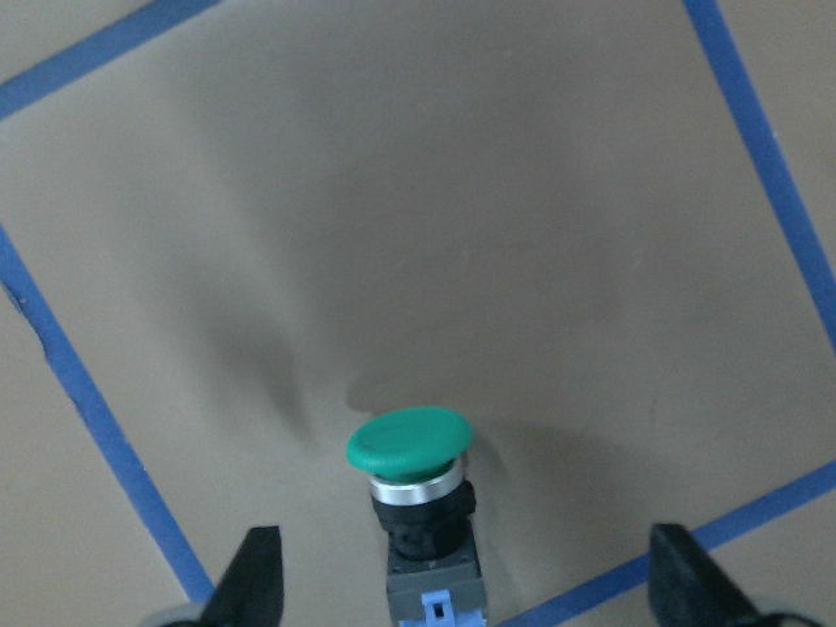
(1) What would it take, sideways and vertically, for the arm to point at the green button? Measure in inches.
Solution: left: 0.6; up: 0.8
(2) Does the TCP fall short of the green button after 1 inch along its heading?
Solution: no
